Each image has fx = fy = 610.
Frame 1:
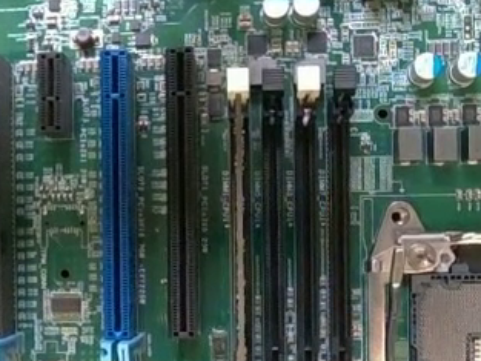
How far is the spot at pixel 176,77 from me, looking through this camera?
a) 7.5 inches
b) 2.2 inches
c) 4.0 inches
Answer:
a) 7.5 inches
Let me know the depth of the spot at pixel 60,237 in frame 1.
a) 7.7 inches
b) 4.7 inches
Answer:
a) 7.7 inches
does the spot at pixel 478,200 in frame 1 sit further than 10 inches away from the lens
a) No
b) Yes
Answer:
a) No
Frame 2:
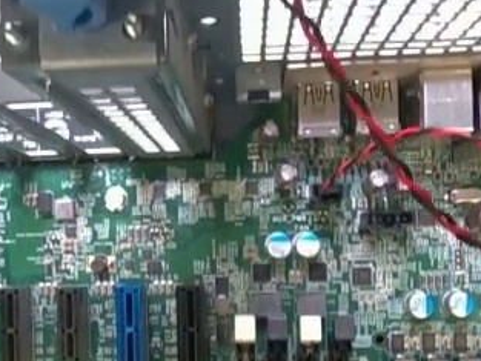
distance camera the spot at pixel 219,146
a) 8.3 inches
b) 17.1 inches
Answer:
a) 8.3 inches
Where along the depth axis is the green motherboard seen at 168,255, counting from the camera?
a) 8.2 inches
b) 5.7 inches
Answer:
a) 8.2 inches
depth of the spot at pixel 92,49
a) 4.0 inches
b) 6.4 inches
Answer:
a) 4.0 inches
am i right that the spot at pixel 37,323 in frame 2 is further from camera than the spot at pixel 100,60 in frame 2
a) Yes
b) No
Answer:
a) Yes
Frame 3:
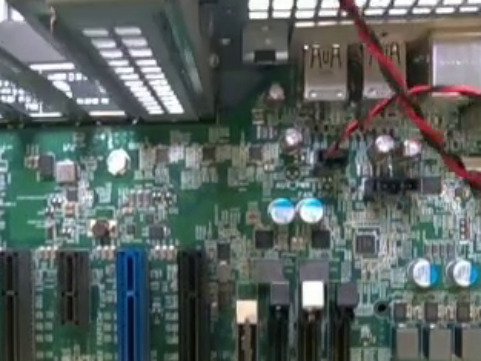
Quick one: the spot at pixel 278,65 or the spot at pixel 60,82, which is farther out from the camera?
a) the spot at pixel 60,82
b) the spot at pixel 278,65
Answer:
b) the spot at pixel 278,65
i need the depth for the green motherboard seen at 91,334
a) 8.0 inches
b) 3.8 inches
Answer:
a) 8.0 inches
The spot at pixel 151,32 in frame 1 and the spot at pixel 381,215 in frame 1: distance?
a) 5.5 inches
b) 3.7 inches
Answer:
b) 3.7 inches
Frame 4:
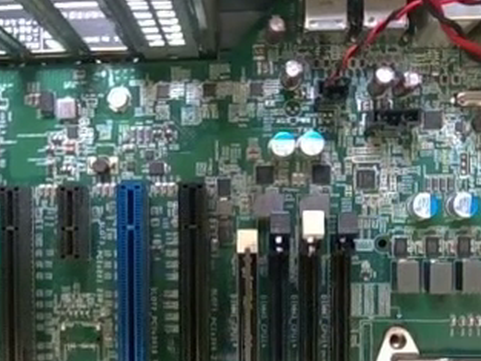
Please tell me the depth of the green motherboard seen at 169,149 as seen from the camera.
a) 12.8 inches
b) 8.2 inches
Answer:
b) 8.2 inches
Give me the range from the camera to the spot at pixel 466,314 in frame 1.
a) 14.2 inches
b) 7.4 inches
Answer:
b) 7.4 inches
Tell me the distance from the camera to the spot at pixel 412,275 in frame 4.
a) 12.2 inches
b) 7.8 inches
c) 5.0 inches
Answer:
b) 7.8 inches
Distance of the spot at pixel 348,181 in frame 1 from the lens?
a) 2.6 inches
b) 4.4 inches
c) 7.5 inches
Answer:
c) 7.5 inches
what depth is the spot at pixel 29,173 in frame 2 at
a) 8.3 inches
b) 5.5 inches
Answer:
a) 8.3 inches
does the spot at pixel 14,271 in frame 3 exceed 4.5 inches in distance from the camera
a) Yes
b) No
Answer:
a) Yes
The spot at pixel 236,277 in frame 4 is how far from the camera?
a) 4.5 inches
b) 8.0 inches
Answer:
b) 8.0 inches
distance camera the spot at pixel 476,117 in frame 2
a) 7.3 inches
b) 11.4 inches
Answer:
a) 7.3 inches
